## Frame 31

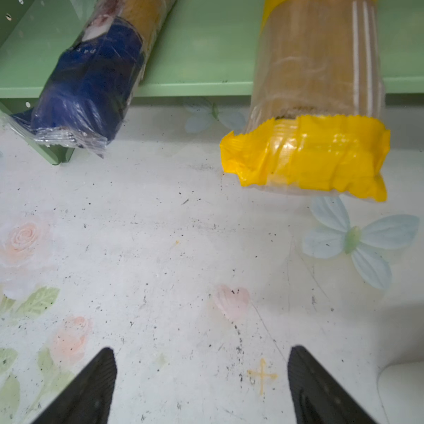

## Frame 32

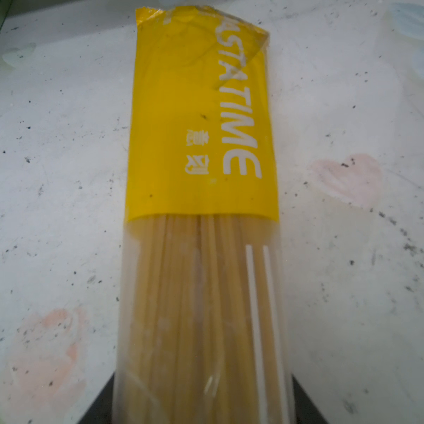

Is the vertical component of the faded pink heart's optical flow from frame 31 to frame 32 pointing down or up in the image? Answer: up
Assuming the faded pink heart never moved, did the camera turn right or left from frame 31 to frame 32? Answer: left
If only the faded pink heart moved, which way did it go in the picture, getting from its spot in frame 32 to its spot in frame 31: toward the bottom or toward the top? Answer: toward the bottom
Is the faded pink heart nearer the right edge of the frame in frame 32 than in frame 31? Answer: yes
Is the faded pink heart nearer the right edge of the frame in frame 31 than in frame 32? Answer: no
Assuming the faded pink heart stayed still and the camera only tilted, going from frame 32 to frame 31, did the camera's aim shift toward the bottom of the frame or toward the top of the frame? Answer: toward the top of the frame
